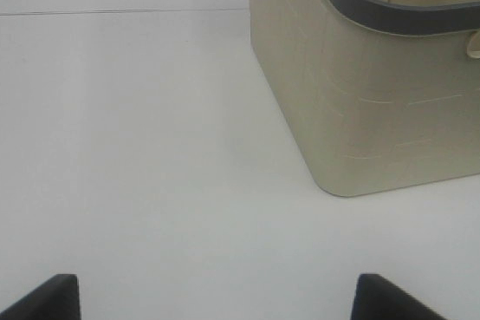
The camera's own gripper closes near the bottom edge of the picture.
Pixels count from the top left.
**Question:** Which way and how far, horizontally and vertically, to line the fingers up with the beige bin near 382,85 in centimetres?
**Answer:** Move 12.9cm right and 3.1cm up to align with the beige bin near 382,85.

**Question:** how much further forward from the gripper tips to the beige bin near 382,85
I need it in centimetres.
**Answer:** Close to 22.8cm.

